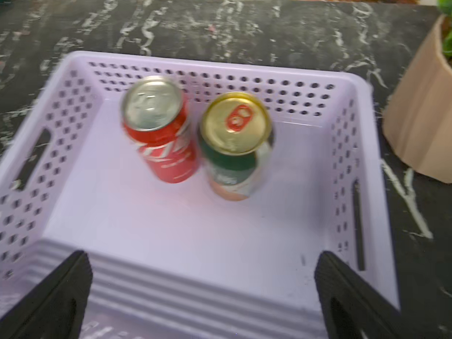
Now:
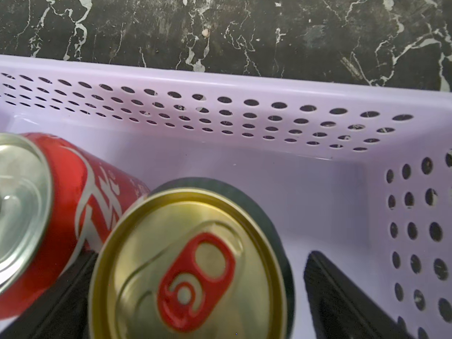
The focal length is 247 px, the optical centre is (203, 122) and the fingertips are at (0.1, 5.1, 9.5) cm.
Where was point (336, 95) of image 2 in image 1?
[298, 74]
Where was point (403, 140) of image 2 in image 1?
[334, 103]
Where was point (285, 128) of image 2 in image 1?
[275, 98]
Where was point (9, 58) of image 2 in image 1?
[129, 56]
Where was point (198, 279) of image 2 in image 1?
[240, 117]
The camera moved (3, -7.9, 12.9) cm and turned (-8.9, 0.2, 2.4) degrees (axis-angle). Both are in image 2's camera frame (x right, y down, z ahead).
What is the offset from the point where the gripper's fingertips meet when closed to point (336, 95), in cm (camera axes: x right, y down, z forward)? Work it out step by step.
In image 1: (298, 74)
Lens distortion: small
Without the rotation = (298, 74) rotated by (8.9, -0.2, -2.4) degrees = (298, 29)
Parallax in y = 29 − 95 = -66 px
Pixels from centre = 29 − 122 = -93 px
Depth = (focal length × move down − pixels from centre × move ahead) / parallax = (247 × (-7.9) − (-93) × 12.9) / (-66) = (-1951.3 − (-1199.7)) / (-66) = -751.6 / (-66) = 11.4 cm
Right of the camera = (x − centre x) × depth / focal length = (336 − 203) × 11.4 / 247 = 6.1 cm
Down from the camera = (y − centre y) × depth / focal length = (95 − 122) × 11.4 / 247 = -1.2 cm
From the fingertips = (right, down, depth) − fingertips = (6.1, -1.2, 11.4) − (0.1, 5.1, 9.5) = (6.0, -6.3, 1.9) cm
Would closing now pinch that exact spot? no
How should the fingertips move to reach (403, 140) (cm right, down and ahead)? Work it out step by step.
In image 1: (334, 103)
Lens distortion: small
Without the rotation = (334, 103) rotated by (8.9, -0.2, -2.4) degrees = (335, 58)
Parallax in y = 58 − 140 = -82 px
Pixels from centre = 58 − 122 = -64 px
Depth = (focal length × move down − pixels from centre × move ahead) / parallax = (247 × (-7.9) − (-64) × 12.9) / (-82) = (-1951.3 − (-825.6)) / (-82) = -1125.7 / (-82) = 13.7 cm
Right of the camera = (x − centre x) × depth / focal length = (403 − 203) × 13.7 / 247 = 11.1 cm
Down from the camera = (y − centre y) × depth / focal length = (140 − 122) × 13.7 / 247 = 1.0 cm
From the fingertips = (right, down, depth) − fingertips = (11.1, 1.0, 13.7) − (0.1, 5.1, 9.5) = (11.0, -4.1, 4.2) cm
Would closing now pinch that exact spot? no
